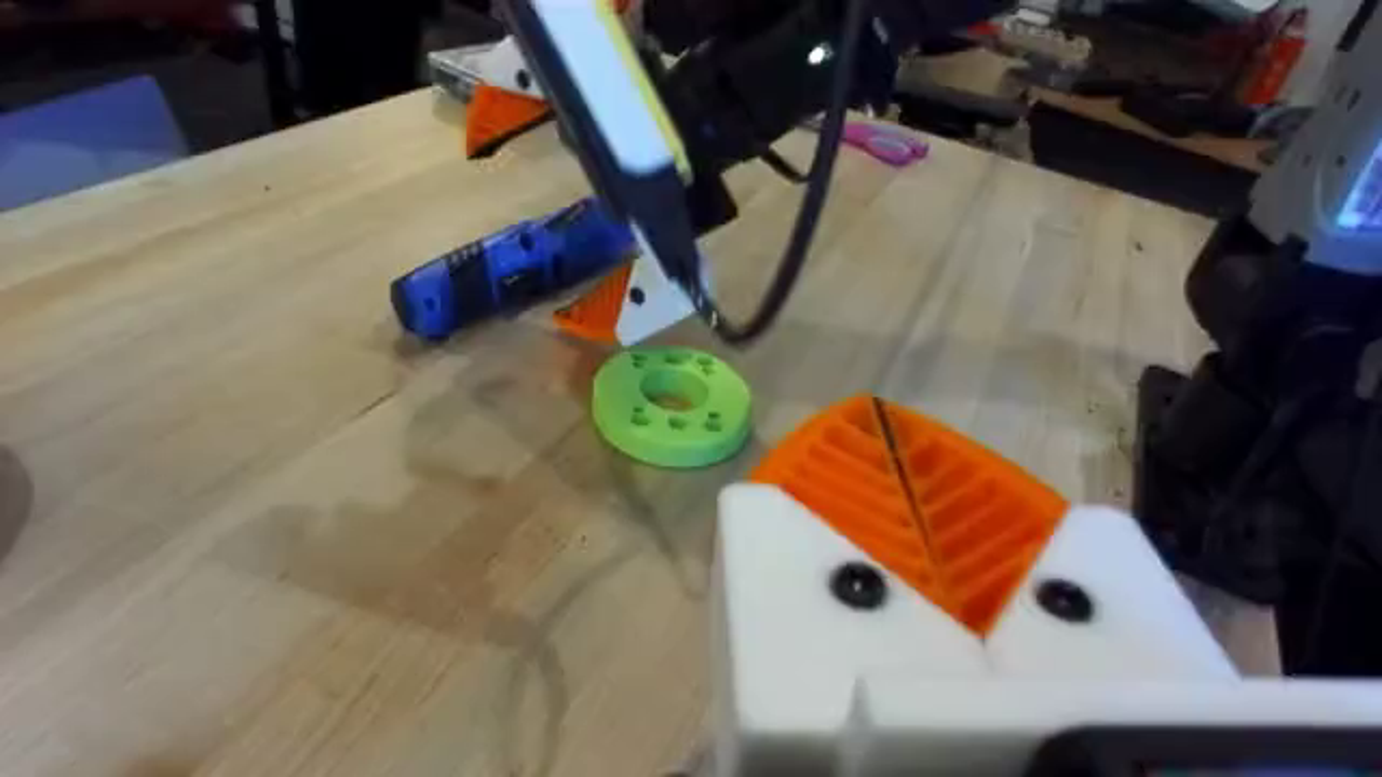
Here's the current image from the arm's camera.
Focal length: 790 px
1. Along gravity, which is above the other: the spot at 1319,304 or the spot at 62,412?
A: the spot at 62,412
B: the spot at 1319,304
B: the spot at 1319,304
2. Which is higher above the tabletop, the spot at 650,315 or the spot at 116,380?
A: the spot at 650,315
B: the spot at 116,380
A: the spot at 650,315
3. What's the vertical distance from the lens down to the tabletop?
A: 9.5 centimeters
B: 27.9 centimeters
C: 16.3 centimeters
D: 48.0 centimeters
B: 27.9 centimeters
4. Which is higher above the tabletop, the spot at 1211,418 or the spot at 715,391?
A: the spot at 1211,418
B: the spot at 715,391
A: the spot at 1211,418
